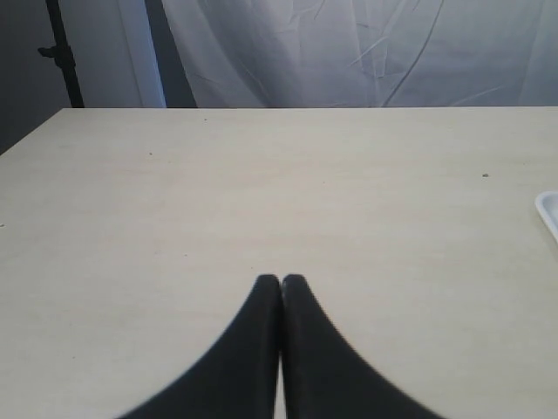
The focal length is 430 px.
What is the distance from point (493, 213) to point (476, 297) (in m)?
0.122

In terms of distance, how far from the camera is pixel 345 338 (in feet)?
1.033

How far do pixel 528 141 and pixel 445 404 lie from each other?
404mm

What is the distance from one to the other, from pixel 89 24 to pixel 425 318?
2.884 ft

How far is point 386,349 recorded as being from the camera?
0.305 meters

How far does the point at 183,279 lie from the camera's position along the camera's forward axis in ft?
1.215

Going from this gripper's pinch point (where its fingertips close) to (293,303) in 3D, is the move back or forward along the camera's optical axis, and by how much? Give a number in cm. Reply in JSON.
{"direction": "back", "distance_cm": 2.2}

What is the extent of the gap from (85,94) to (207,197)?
0.672 m

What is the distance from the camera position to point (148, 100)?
39.21 inches

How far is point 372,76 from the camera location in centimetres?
77.5

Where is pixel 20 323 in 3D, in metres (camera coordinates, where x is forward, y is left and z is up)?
(0.339, 0.201, -0.104)

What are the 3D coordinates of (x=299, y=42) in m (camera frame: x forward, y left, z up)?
(0.769, -0.039, 0.263)

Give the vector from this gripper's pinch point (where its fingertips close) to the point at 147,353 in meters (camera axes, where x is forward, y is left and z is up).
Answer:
(0.191, 0.095, -0.085)

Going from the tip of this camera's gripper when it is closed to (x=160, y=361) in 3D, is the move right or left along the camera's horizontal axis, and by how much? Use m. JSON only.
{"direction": "left", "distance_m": 0.084}

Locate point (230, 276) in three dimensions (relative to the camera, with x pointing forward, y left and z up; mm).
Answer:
(371, 41, -74)

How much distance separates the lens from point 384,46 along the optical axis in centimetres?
74.3

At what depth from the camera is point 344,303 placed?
1.117 ft

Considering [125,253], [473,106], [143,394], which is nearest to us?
[143,394]

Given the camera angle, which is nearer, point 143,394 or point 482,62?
point 143,394

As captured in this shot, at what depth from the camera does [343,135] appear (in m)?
0.590

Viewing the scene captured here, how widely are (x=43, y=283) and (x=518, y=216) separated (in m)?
0.444

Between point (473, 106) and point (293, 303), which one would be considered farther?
point (473, 106)

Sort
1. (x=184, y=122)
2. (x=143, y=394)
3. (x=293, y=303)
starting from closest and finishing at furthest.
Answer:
(x=293, y=303)
(x=143, y=394)
(x=184, y=122)

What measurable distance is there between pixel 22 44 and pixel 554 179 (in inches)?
38.00

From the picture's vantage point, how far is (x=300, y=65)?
79.3 centimetres

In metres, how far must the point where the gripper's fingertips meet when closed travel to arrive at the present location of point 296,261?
0.266
